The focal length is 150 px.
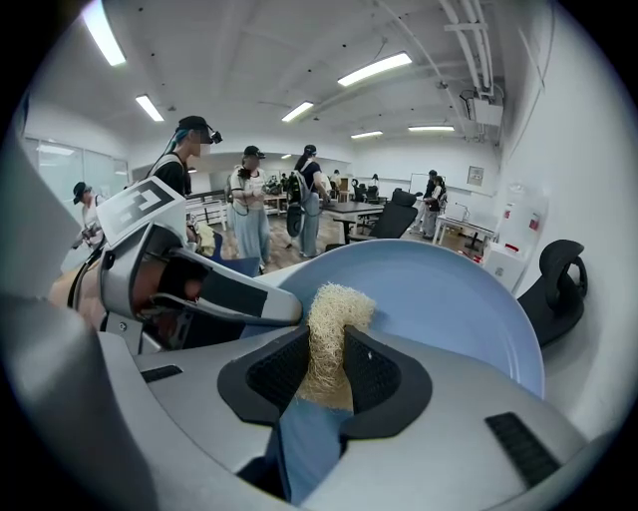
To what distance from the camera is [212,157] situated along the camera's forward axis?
335.7 centimetres

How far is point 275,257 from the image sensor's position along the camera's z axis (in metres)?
2.38

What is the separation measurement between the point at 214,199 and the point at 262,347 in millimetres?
5626

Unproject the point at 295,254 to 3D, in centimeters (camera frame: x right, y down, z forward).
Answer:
(-52.3, -2.5, 248.5)

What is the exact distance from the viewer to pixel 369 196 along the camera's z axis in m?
4.18

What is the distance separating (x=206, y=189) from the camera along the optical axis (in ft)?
12.49

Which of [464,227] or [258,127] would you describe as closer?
[464,227]

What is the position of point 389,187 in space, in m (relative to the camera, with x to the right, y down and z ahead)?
(2.419, -2.658, 5.334)

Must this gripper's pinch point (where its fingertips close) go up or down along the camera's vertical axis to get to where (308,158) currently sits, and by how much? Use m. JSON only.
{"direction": "up", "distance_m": 1.332}

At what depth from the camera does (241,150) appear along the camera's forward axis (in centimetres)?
361.3

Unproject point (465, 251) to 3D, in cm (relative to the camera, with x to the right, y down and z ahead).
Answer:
(317.5, -10.5, 275.5)

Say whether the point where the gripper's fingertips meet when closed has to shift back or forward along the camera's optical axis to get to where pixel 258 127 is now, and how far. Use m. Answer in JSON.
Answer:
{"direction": "forward", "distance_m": 3.409}

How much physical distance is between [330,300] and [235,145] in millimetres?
5374

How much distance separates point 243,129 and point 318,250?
14.161 feet

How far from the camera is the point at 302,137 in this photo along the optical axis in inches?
174.89

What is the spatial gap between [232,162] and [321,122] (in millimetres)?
3323

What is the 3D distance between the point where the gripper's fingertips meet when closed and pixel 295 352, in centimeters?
2.7

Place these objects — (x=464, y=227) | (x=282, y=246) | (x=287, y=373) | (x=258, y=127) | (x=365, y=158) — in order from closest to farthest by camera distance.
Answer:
(x=287, y=373) → (x=464, y=227) → (x=282, y=246) → (x=258, y=127) → (x=365, y=158)

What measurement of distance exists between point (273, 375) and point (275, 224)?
14.506 feet

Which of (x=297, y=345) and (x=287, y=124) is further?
(x=287, y=124)

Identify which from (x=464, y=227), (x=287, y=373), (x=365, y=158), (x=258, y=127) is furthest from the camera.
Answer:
(x=365, y=158)

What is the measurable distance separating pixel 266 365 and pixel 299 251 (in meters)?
2.57

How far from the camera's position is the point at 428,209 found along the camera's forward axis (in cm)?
327.1

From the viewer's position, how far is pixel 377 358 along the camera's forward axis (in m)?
0.07

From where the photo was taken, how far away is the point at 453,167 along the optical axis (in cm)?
346.6

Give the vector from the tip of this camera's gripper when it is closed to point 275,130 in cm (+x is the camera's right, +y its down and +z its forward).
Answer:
(-162.3, -403.3, 373.9)
